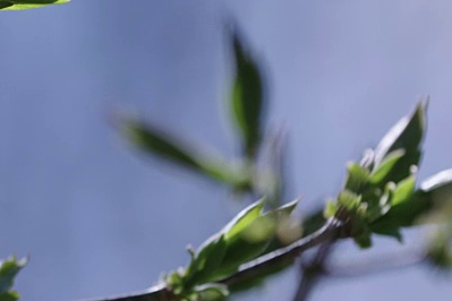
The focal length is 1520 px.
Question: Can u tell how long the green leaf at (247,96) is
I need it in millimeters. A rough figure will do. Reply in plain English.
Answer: Around 33 millimeters, longest side.

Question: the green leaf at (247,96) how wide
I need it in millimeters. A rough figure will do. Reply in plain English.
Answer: The green leaf at (247,96): about 8 millimeters.

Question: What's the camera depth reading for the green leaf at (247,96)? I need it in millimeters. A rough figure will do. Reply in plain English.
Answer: It's 381 millimeters away.

